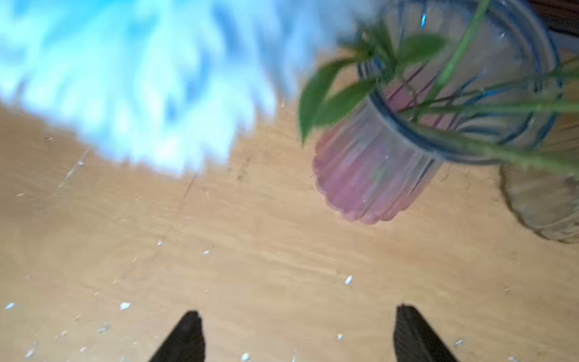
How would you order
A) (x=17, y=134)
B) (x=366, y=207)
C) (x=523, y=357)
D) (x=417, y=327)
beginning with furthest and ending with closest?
(x=17, y=134), (x=523, y=357), (x=366, y=207), (x=417, y=327)

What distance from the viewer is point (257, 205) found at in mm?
364

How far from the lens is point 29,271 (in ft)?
1.141

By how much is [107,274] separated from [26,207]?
10.6 centimetres

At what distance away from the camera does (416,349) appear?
3.20 inches

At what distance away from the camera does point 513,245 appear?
36.3 cm

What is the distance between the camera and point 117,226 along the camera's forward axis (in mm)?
357

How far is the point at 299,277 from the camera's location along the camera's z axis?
353mm

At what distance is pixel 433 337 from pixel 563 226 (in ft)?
1.055

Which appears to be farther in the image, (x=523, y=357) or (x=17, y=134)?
(x=17, y=134)

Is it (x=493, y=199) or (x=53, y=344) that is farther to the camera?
(x=493, y=199)

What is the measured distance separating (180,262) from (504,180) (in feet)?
1.105

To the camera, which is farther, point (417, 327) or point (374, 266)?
point (374, 266)

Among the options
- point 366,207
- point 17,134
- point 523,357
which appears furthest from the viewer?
point 17,134

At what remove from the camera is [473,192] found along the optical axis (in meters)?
0.372

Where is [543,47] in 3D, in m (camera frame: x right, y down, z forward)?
(0.128, -0.063, 0.170)

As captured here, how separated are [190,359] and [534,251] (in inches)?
14.94

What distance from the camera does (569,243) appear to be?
35.0 cm

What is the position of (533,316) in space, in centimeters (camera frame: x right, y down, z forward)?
(22.8, 11.5, 35.1)

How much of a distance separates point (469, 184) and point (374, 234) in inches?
4.46

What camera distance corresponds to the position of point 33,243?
1.157ft

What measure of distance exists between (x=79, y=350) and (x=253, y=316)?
154mm

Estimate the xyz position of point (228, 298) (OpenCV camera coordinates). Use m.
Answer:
(-0.056, 0.098, 0.348)
